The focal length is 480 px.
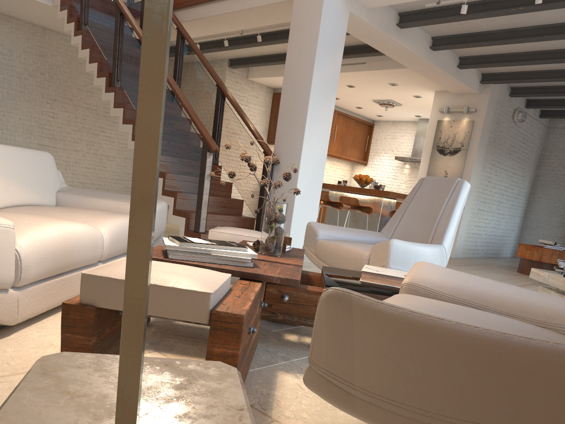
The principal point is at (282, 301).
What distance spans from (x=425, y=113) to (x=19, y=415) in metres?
11.6

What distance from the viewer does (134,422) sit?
35 centimetres

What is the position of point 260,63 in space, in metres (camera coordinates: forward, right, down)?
(8.82, -0.41, -4.36)

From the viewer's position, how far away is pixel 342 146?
11.9 meters

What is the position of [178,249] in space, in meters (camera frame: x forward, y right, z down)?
(2.00, -0.43, -0.22)

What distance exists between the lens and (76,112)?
357 inches

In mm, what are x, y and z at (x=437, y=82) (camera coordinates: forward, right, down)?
(7710, 2481, -3511)

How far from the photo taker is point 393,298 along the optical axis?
63.0 inches

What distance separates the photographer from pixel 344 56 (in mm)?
7570

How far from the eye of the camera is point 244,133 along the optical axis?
587cm

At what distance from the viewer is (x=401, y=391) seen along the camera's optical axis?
1.00m

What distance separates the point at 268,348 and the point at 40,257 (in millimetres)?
1057

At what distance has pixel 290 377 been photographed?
6.39 feet

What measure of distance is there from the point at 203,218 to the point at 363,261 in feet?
8.14

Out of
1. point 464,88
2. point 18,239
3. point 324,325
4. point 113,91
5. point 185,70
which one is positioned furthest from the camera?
point 464,88

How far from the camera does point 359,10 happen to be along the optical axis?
5.43m

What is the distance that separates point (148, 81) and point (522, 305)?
158 centimetres

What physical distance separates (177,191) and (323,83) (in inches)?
79.3

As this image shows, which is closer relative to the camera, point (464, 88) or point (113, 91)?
point (113, 91)

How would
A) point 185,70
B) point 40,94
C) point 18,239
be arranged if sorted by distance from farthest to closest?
1. point 40,94
2. point 185,70
3. point 18,239

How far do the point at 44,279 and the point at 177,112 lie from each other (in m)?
3.70

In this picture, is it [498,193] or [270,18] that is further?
[498,193]

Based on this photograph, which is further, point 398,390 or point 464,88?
point 464,88
